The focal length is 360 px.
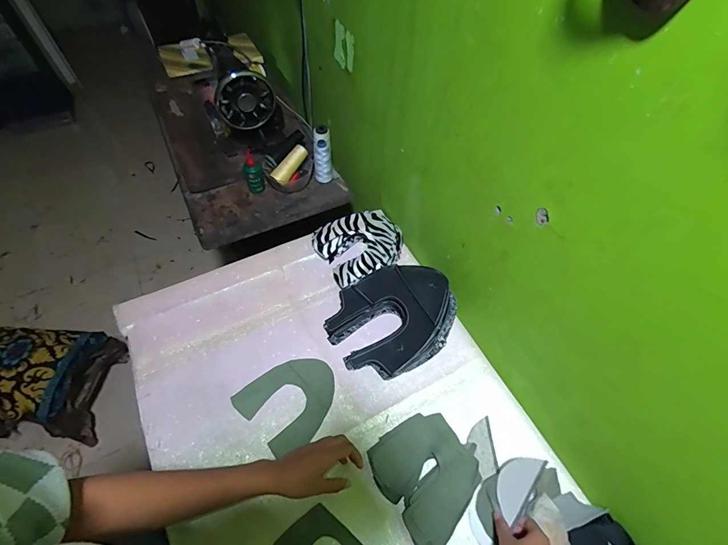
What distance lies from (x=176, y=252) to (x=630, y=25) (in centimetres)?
186.7

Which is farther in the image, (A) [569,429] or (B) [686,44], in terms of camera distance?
(A) [569,429]

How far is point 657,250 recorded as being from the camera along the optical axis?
355mm

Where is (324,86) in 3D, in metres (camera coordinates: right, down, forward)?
(-0.112, -0.525, 1.009)

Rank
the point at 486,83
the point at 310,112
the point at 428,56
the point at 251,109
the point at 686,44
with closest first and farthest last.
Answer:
the point at 686,44 → the point at 486,83 → the point at 428,56 → the point at 251,109 → the point at 310,112

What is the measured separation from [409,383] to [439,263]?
0.805 ft

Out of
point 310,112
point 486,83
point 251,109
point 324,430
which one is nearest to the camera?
point 486,83

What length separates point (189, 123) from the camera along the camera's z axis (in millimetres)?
1084

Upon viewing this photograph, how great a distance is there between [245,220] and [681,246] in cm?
81.3

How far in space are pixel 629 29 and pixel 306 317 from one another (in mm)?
632

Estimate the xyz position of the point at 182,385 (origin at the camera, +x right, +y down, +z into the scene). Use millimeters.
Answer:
(-333, 206, 654)

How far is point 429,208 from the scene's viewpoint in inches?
28.30

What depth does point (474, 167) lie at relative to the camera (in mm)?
548

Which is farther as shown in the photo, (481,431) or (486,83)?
(481,431)

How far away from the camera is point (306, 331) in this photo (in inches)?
28.24

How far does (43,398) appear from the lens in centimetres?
103.6

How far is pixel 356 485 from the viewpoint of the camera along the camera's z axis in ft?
1.855

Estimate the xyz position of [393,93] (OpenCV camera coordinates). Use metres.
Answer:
(0.058, -0.352, 0.700)

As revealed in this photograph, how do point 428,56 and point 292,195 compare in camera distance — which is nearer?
point 428,56

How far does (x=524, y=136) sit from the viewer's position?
430 mm

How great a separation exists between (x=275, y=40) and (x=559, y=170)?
1211 millimetres

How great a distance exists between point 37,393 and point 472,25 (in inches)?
54.51

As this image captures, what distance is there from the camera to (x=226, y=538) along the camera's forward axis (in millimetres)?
536
